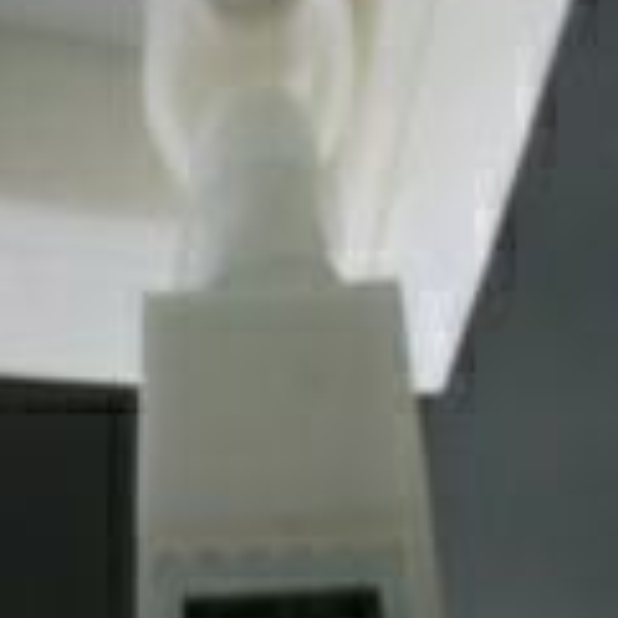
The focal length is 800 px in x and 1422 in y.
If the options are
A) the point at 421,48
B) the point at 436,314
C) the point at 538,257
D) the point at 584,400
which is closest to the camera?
the point at 421,48

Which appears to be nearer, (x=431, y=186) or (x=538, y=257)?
(x=431, y=186)

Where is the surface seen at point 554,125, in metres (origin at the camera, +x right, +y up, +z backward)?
(0.052, 0.022, -0.179)

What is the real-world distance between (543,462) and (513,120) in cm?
10.9

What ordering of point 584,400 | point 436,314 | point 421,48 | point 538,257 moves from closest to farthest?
point 421,48
point 436,314
point 538,257
point 584,400

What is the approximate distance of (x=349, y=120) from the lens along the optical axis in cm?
13.8

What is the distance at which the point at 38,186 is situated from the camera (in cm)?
13.6

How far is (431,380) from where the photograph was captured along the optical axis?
16.7 cm

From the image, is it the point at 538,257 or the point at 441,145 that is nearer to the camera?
the point at 441,145

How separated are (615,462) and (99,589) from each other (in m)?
0.15

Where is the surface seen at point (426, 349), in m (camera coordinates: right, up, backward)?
(0.023, -0.005, -0.162)

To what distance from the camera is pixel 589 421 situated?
22.7 cm

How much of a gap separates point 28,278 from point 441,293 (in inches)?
3.02

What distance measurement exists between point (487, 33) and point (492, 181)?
1.9 cm

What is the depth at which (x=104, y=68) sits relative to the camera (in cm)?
14.9

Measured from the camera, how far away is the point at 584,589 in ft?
0.88

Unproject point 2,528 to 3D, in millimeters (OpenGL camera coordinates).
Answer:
(-87, -35, -223)

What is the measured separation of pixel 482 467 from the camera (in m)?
0.23

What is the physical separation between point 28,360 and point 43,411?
5.6 centimetres

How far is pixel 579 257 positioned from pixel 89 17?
118mm

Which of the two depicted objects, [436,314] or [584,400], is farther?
[584,400]

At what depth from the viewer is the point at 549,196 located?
0.616 feet

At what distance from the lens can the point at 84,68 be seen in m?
0.15
